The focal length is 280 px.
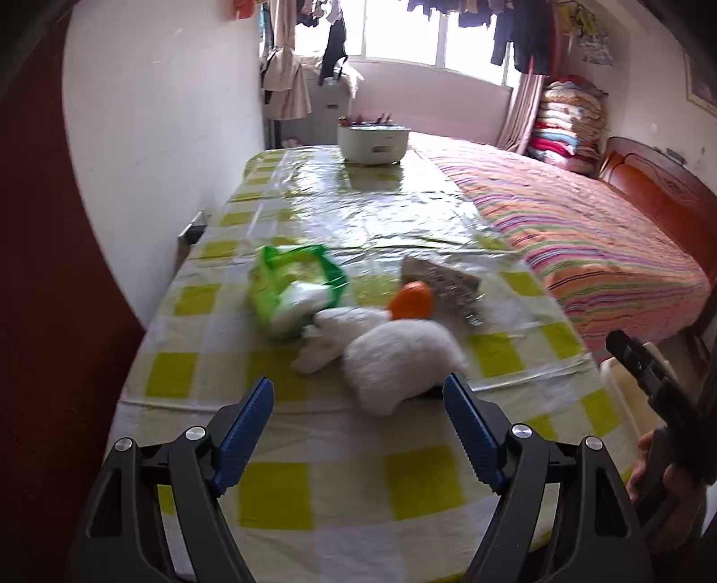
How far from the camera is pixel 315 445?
0.629 feet

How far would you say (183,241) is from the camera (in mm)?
646

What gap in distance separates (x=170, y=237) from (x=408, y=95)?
256.1 centimetres

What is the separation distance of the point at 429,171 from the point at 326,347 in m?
0.695

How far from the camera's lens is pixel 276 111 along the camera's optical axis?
1.398 m

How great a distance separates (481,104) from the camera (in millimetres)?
2096

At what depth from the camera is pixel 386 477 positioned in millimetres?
175

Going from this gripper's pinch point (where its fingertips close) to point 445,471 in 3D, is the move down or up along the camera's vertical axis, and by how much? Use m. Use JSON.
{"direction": "down", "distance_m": 0.094}

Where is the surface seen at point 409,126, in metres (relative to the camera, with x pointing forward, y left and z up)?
(2.302, -0.503, 1.774)

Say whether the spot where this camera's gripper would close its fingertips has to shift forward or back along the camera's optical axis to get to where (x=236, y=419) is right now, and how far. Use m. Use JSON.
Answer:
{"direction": "back", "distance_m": 0.048}

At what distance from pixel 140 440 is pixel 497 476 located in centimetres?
26.9

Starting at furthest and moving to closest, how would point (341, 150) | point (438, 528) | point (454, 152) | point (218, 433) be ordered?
point (454, 152), point (341, 150), point (438, 528), point (218, 433)

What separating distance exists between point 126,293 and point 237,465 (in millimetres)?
550

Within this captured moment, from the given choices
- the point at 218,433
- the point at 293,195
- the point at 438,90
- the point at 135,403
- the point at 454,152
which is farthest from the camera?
the point at 438,90

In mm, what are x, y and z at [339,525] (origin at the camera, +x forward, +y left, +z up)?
(145, 13, -154)

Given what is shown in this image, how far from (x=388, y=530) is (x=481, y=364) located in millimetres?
179

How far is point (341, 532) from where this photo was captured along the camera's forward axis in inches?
5.58

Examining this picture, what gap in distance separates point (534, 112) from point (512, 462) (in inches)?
125.26

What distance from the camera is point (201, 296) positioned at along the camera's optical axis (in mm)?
304

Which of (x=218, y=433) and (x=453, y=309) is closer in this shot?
(x=218, y=433)

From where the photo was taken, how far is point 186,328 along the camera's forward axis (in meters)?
0.266

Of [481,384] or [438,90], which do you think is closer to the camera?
[481,384]

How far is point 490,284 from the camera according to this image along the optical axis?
35.0 cm

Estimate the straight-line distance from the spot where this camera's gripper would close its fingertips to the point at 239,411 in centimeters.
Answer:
6.1

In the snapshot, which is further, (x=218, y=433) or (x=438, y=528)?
(x=438, y=528)

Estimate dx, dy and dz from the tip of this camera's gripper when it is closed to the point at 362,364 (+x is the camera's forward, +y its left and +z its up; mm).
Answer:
(77, -3, -11)

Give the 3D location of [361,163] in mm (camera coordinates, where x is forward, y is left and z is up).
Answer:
(722, -8, 405)
